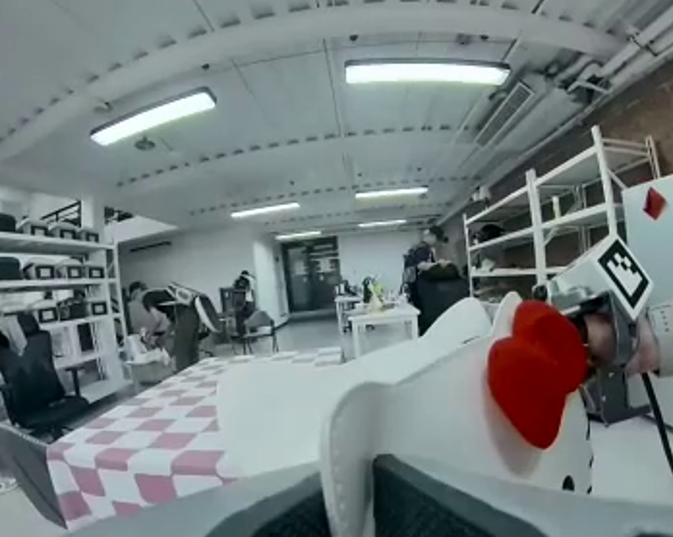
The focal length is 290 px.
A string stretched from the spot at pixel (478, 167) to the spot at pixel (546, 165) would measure 172.7 cm.
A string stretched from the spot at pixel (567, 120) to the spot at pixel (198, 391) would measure 383.1 cm.
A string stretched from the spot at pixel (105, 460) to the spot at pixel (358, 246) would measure 534.5 cm.
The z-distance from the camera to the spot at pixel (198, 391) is 76.4 cm.
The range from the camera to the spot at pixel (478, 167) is 473.7 cm.
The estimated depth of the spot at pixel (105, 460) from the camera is 38.3 cm.
